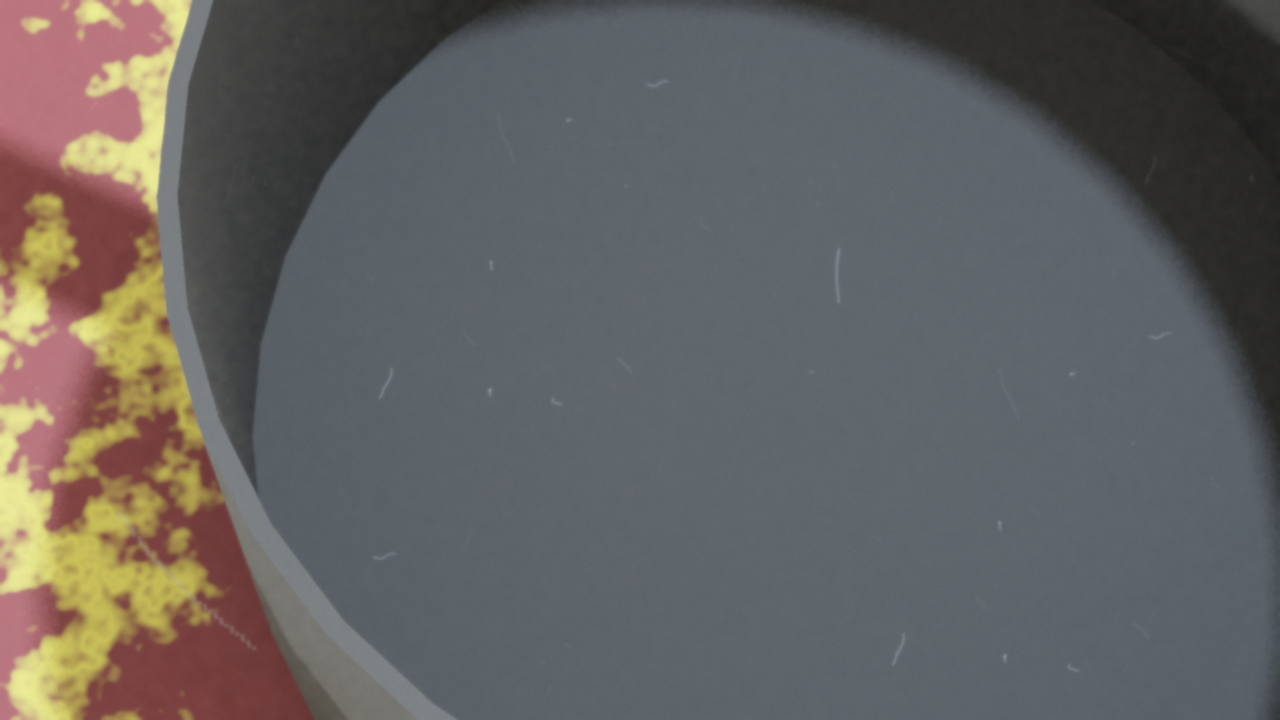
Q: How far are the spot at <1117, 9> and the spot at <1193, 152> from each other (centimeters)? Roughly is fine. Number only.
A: 3
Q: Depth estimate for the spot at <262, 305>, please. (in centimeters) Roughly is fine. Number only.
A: 64
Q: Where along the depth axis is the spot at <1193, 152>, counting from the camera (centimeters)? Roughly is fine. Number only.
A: 66
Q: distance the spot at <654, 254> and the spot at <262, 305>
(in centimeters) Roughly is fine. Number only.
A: 7
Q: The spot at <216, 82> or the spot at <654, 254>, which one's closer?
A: spot at <216, 82>
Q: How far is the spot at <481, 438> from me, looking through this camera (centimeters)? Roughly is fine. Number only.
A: 64
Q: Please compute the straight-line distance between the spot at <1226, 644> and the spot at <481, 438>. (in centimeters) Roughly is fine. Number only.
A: 13
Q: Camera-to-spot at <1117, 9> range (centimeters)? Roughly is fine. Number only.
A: 67
